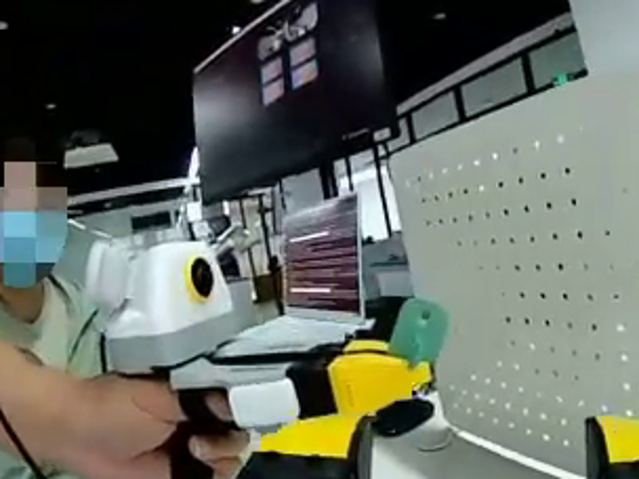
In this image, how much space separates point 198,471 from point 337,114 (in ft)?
2.01

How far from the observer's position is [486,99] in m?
4.19

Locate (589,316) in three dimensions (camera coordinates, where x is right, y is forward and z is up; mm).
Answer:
(207, 299, -65)

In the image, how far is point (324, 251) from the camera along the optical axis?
3.024 feet

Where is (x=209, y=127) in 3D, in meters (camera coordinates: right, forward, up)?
(-0.279, 1.036, 0.258)

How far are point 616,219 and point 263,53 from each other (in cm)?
77.9

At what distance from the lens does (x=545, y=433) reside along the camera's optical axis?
0.37 meters

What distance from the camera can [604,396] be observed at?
296 millimetres

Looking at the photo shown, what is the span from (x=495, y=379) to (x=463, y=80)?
4394 mm

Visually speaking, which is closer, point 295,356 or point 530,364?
point 295,356

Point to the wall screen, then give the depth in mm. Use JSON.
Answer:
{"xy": [286, 47], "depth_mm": 810}

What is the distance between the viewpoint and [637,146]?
0.23m

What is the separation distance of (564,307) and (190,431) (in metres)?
0.30

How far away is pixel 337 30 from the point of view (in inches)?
28.09

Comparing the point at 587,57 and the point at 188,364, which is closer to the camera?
the point at 188,364

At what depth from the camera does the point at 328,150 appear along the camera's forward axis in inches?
29.96

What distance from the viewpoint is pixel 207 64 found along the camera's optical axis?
102.7cm

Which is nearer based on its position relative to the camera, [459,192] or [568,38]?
[459,192]
